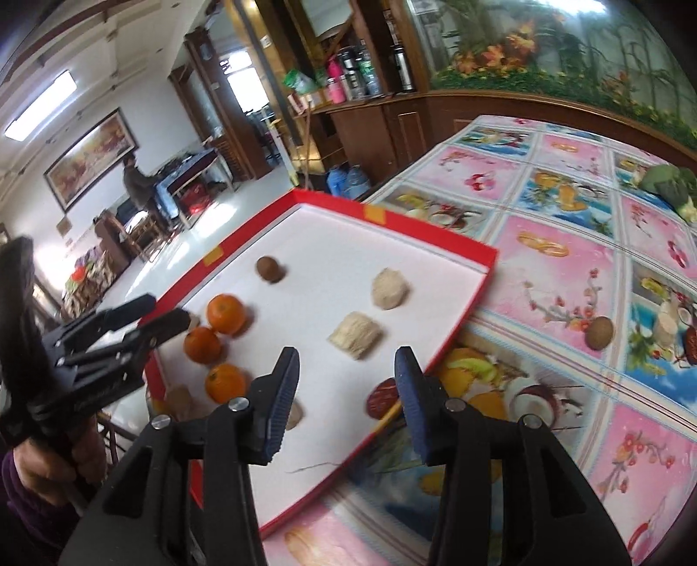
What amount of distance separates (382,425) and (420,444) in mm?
54

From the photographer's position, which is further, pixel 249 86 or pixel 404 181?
pixel 249 86

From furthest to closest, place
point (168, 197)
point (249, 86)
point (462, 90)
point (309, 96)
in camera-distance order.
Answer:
1. point (249, 86)
2. point (168, 197)
3. point (309, 96)
4. point (462, 90)

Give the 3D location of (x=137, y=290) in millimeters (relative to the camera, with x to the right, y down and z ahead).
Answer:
(-2325, 32, 2342)

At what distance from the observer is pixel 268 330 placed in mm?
212

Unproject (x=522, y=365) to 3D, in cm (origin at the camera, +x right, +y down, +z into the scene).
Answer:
(11.3, 5.0, 13.8)

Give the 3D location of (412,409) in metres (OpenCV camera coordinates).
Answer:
(0.023, 0.042, 0.082)

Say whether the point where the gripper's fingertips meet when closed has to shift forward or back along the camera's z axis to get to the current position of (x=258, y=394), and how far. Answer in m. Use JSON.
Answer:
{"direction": "back", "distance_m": 0.045}

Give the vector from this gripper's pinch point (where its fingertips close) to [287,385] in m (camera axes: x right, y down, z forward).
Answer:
(-0.023, 0.001, -0.034)

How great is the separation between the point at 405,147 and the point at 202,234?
232.8cm

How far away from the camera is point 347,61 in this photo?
4.110 ft

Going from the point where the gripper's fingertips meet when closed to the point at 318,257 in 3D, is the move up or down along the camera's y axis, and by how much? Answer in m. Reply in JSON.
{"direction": "up", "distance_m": 0.066}

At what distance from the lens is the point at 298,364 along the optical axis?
11.5 cm

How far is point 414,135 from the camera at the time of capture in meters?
1.251

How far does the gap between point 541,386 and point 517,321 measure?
5.2 centimetres

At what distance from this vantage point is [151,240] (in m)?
2.906

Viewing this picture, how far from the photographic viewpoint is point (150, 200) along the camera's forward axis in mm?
2563

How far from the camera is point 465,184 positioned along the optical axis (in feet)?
0.971

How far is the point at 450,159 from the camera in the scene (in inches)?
13.49

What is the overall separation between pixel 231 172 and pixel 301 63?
248.7 centimetres

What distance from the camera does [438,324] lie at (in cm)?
17.6

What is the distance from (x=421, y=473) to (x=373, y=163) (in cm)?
164.2

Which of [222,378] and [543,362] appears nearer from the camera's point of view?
[543,362]

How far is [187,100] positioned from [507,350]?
17.175ft

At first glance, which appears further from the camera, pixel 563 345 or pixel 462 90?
pixel 462 90

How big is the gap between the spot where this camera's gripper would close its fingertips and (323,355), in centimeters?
5.8

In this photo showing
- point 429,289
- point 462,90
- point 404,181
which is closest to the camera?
point 429,289
